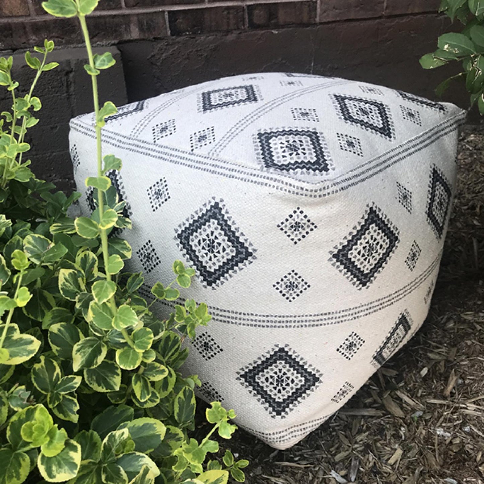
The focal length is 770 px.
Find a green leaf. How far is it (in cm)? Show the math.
Position in the image: (145, 433)
Edges: (120, 425), (162, 439)
Span in pixels = sqrt((162 - 120)^2 + (439 - 425)^2) = 44 px
Real span: about 5.5 cm
Distance = focal length * real span / span in pixels = 770 * 5.5 / 44 = 96.2 cm
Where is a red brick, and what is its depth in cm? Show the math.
Position in the image: (205, 19)
Edges: (169, 22), (242, 17)
Span in pixels = sqrt((242 - 169)^2 + (22 - 17)^2) = 73 px
Real span: about 18.5 cm
Distance = focal length * real span / span in pixels = 770 * 18.5 / 73 = 195.1 cm
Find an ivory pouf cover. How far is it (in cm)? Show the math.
Position in the image: (285, 230)
Edges: (206, 84), (366, 378)
Span in pixels = sqrt((366 - 206)^2 + (378 - 84)^2) = 335 px
Real span: about 53.7 cm
Distance = focal length * real span / span in pixels = 770 * 53.7 / 335 = 123.4 cm
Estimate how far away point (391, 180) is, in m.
1.222
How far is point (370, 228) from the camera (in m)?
1.190
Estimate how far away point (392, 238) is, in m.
1.227
